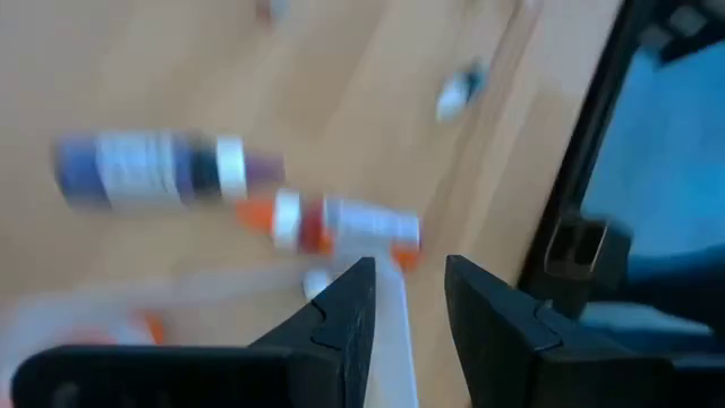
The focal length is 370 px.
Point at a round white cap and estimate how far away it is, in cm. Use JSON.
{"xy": [230, 146], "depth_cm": 22.5}
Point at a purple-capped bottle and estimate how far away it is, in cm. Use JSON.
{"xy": [137, 168], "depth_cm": 20.3}
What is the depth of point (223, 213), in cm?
24.4
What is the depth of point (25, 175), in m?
0.218
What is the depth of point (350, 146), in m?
0.268
